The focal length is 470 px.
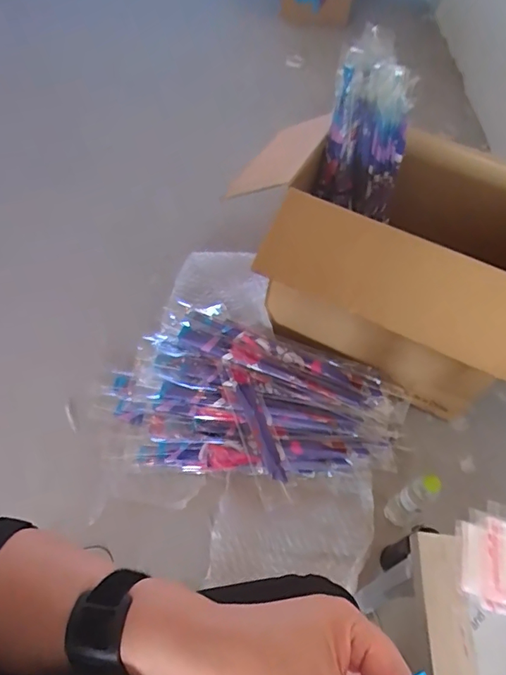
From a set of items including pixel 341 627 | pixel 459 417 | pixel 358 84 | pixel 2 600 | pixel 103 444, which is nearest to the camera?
pixel 341 627

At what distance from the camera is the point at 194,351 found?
1.264 meters

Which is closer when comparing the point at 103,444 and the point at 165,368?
the point at 103,444

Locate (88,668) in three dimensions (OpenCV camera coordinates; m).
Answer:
(-0.095, 0.191, 0.274)

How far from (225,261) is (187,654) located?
1.338 metres

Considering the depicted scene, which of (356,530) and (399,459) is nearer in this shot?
(356,530)

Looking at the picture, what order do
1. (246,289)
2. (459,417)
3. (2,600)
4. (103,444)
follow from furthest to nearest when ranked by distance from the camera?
(246,289) → (459,417) → (103,444) → (2,600)

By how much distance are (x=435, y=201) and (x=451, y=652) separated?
0.989 m

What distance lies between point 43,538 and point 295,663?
20.0 centimetres

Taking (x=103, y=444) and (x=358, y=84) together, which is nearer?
(x=358, y=84)

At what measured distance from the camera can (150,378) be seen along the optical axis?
4.045 feet

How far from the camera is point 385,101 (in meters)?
1.034

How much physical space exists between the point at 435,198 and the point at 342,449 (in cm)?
67.6

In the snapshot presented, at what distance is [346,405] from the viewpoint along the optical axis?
1197 millimetres

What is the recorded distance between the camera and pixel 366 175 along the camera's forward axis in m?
1.154

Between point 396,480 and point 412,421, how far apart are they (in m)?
0.159

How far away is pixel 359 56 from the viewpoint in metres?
1.070

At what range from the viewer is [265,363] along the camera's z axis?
123.7 cm

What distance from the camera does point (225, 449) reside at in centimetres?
113.6

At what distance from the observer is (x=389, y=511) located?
1085mm

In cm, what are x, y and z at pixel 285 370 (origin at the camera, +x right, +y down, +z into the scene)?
(8.3, 8.7, 123.3)

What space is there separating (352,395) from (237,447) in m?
0.320

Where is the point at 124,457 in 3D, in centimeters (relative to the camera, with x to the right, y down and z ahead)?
(-30.2, 28.2, 111.5)
